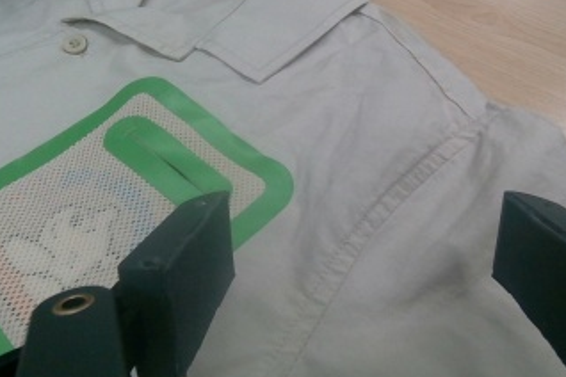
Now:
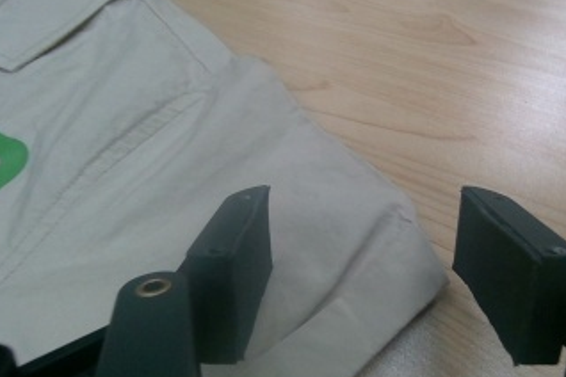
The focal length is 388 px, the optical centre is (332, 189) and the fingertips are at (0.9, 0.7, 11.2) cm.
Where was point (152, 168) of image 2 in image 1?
[431, 221]
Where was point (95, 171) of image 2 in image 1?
[377, 217]
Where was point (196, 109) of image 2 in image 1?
[463, 158]
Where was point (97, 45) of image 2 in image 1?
[343, 67]
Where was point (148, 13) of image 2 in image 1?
[390, 38]
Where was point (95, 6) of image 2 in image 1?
[331, 21]
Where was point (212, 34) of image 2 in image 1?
[459, 71]
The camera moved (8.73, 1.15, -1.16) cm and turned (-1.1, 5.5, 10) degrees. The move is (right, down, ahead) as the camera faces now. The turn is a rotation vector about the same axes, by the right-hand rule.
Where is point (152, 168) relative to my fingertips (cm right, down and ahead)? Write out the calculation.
Same point in image 1: (431, 221)
Lens distortion: small
With the camera's turn undone = (431, 221) rotated by (1.1, -5.5, -10) degrees = (396, 199)
Disparity in x = 396 - 152 = 244 px
Pixels from centre = 396 - 332 = 64 px
Depth = (focal length * move right - pixels from centre * move ahead) / disparity = (388 * 8.73 - 64 * (-1.16)) / 244 = (3387.24 - (-74.24)) / 244 = 3461.48 / 244 = 14.2 cm
Right of the camera = (x - centre x) * depth / focal length = (152 - 332) * 14.2 / 388 = -6.6 cm
Down from the camera = (y - centre y) * depth / focal length = (168 - 189) * 14.2 / 388 = -0.8 cm
From the fingertips = (right, down, depth) - fingertips = (-6.6, -0.8, 14.2) - (0.9, 0.7, 11.2) = (-7.5, -1.5, 3.0) cm
Would closing now pinch that exact spot? no
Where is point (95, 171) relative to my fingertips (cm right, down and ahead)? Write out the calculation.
Same point in image 1: (377, 217)
Lens distortion: small
With the camera's turn undone = (377, 217) rotated by (1.1, -5.5, -10) degrees = (343, 204)
Disparity in x = 343 - 95 = 248 px
Pixels from centre = 343 - 332 = 11 px
Depth = (focal length * move right - pixels from centre * move ahead) / disparity = (388 * 8.73 - 11 * (-1.16)) / 248 = (3387.24 - (-12.76)) / 248 = 3400 / 248 = 13.7 cm
Right of the camera = (x - centre x) * depth / focal length = (95 - 332) * 13.7 / 388 = -8.4 cm
Down from the camera = (y - centre y) * depth / focal length = (171 - 189) * 13.7 / 388 = -0.6 cm
From the fingertips = (right, down, depth) - fingertips = (-8.4, -0.6, 13.7) - (0.9, 0.7, 11.2) = (-9.3, -1.3, 2.5) cm
Would closing now pinch that exact spot? no
